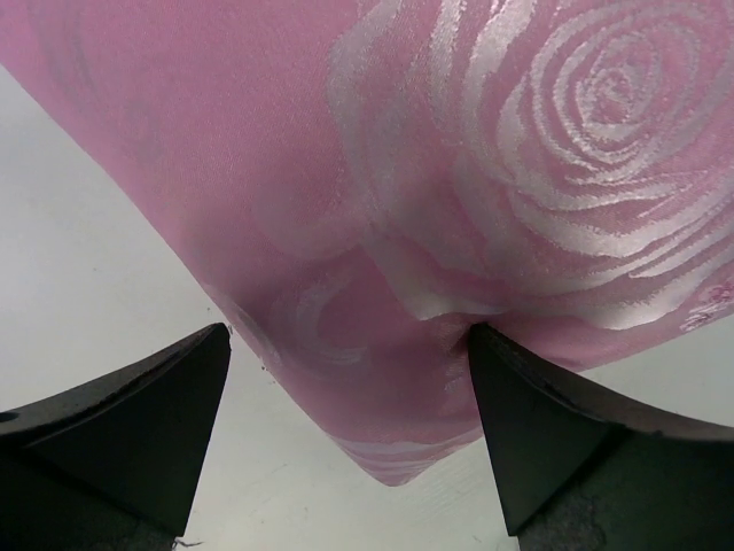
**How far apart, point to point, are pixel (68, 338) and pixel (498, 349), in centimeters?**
Roughly 26.3 centimetres.

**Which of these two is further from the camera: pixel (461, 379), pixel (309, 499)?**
Pixel (309, 499).

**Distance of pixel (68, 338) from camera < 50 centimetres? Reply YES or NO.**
YES.

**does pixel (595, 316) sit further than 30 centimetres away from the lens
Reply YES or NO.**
NO.

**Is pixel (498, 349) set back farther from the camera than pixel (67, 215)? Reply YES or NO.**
NO.

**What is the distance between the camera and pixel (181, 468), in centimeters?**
Roughly 11.2 centimetres.

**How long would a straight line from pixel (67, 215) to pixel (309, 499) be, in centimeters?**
Roughly 23.3 centimetres.

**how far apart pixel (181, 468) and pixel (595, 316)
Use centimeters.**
Roughly 12.8 centimetres.

